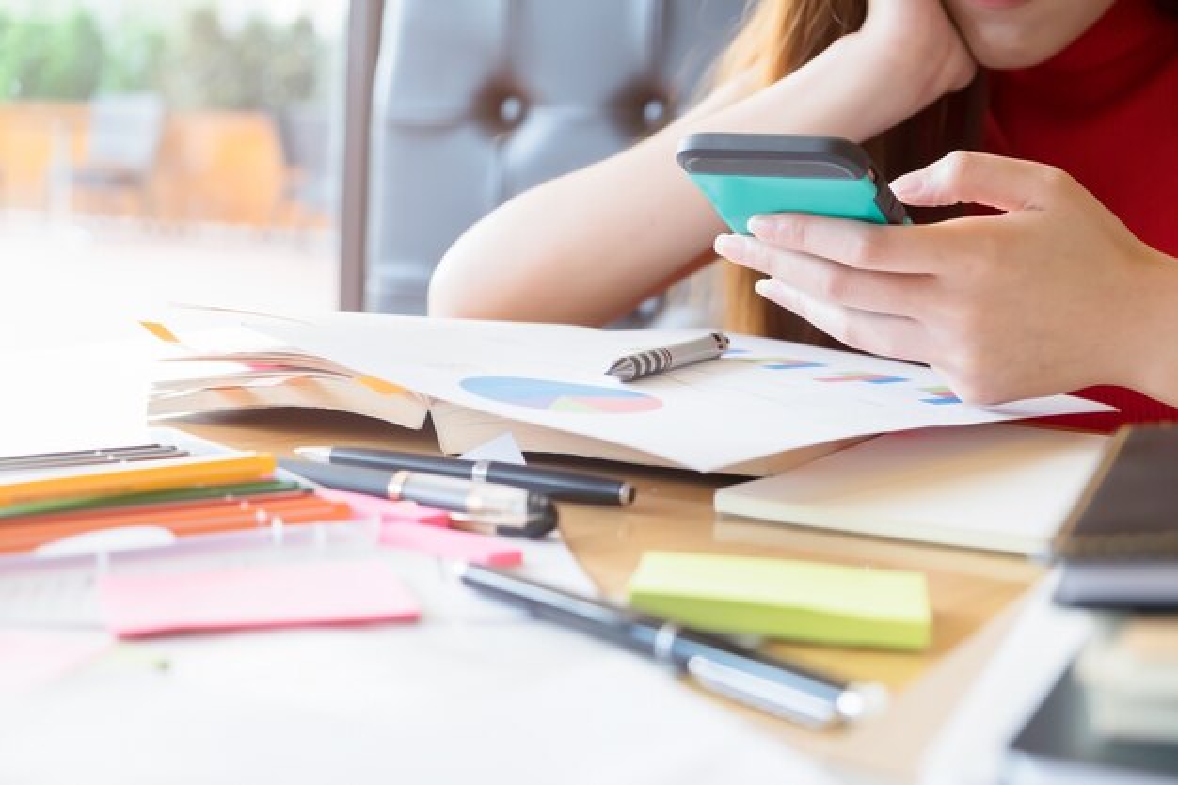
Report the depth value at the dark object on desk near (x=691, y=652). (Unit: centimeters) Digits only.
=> 54.7
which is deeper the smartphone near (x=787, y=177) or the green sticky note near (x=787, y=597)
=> smartphone
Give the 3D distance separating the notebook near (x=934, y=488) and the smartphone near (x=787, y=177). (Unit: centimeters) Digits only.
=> 11.9
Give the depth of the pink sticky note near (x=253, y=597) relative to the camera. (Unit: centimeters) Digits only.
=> 58.9
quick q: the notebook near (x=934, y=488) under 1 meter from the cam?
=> Yes.
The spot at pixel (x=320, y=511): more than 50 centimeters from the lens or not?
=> Yes.
